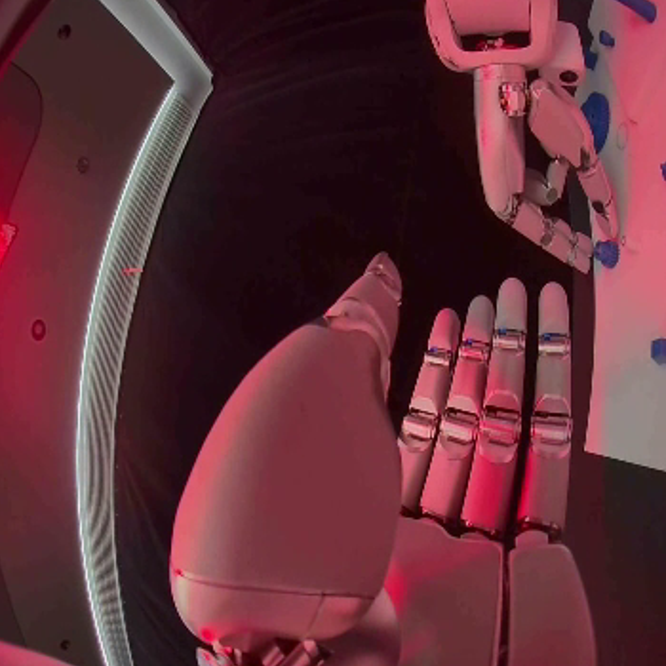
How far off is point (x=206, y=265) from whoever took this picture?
99.7 cm

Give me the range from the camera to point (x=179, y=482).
85.6 cm

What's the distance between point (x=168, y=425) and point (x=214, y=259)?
55.8 cm

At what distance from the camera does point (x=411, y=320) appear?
68.0 cm

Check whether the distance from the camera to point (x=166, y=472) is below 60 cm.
no

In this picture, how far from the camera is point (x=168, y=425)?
92.3 cm

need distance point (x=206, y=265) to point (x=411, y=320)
81.6 cm

